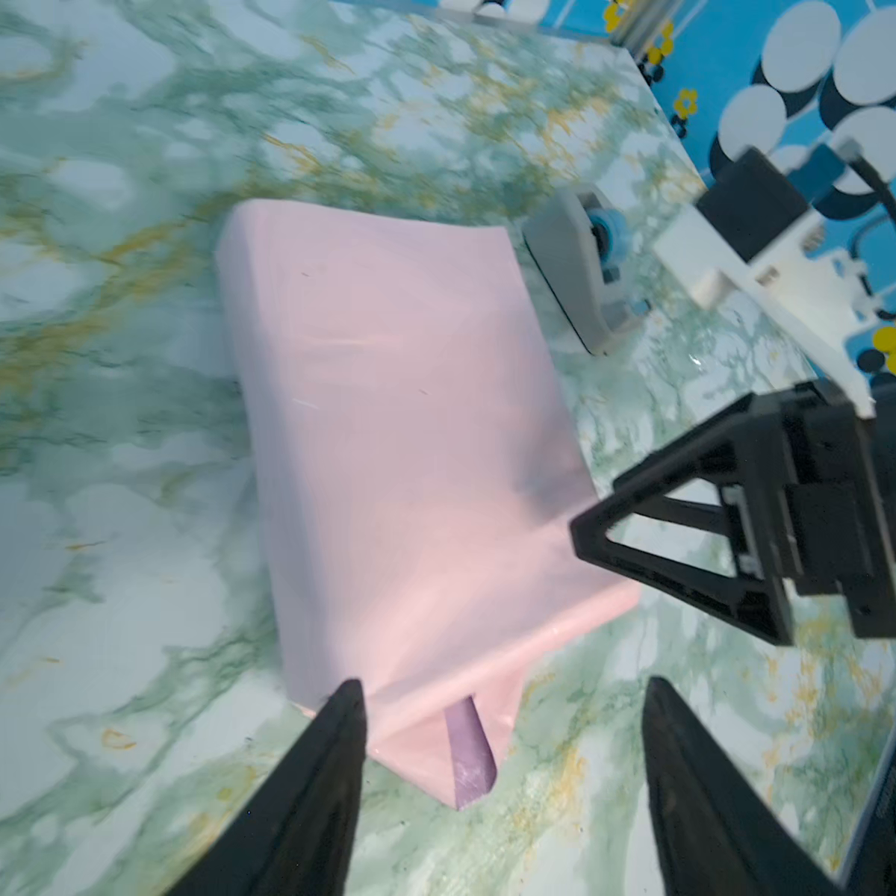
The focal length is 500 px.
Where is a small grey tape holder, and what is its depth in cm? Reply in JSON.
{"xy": [576, 270], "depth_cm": 38.0}
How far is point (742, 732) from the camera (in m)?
0.345
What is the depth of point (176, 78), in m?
0.300
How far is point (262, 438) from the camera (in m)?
0.200
